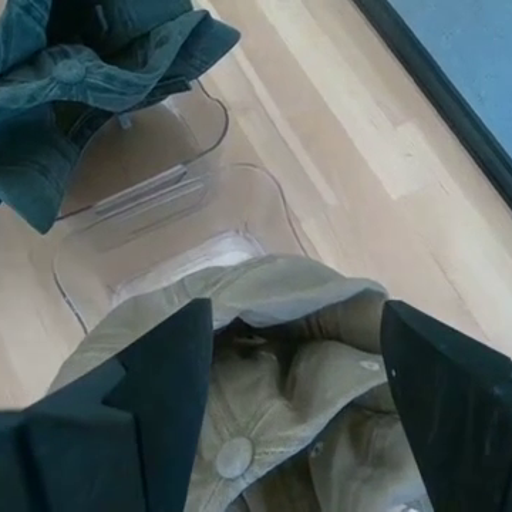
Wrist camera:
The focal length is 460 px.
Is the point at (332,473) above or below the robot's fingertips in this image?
below
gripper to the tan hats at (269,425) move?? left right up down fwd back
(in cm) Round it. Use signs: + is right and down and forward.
(-1, 7, 5)
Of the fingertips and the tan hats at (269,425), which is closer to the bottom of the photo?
the tan hats at (269,425)
